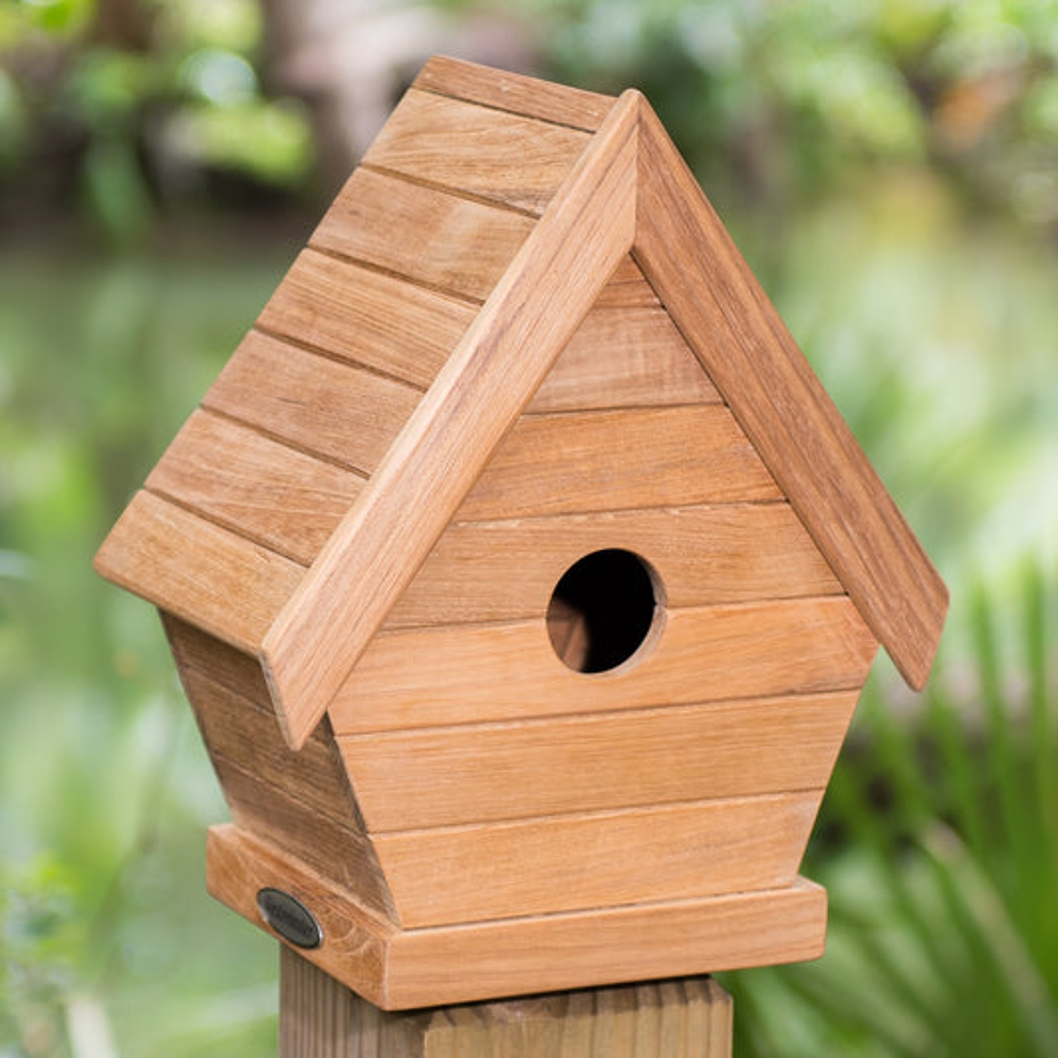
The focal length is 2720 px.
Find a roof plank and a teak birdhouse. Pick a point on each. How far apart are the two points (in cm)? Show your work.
Roof plank: at (459, 425), depth ≈ 76.0 cm
Teak birdhouse: at (519, 566), depth ≈ 79.2 cm
Difference in the image plane ≈ 4.3 cm
Depth difference = 79.2 − 76.0 = 3.2 cm
Straight-line distance = √(difference in the image plane² + depth difference²) = √(4.3² + 3.2²) = 5.4 cm
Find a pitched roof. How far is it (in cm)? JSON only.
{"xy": [499, 362], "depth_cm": 76.3}
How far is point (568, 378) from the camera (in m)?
0.786
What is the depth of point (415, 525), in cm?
76.0
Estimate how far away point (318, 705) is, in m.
0.753
